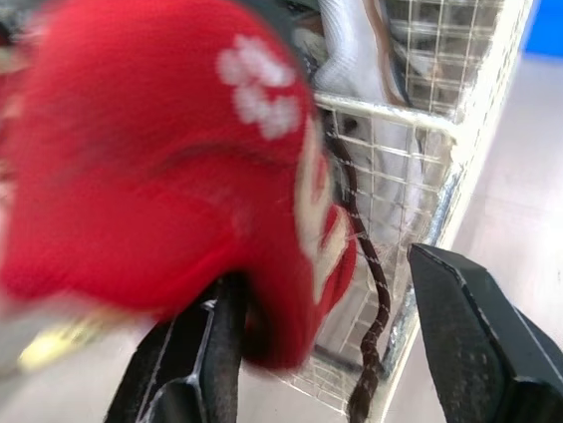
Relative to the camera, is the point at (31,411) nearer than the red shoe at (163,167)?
no

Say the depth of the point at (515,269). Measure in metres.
0.213 m

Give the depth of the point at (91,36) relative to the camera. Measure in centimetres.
6.5 cm

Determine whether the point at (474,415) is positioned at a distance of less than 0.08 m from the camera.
yes

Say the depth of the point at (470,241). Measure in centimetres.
22.8 cm

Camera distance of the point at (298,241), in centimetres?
8.2 cm

